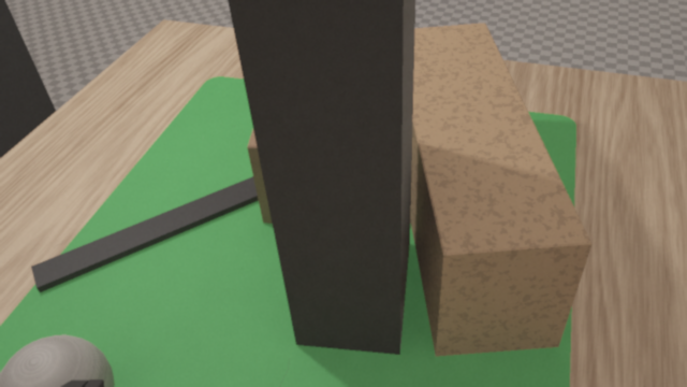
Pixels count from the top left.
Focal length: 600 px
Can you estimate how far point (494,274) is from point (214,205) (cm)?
22.7

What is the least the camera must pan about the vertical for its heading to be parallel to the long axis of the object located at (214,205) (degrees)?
63

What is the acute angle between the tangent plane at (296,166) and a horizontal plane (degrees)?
90

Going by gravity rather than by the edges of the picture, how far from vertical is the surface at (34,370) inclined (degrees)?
80

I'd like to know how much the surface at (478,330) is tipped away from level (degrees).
90

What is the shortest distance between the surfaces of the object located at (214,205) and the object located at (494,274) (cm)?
10.2

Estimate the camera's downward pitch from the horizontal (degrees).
42

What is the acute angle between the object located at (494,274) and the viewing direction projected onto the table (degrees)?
0

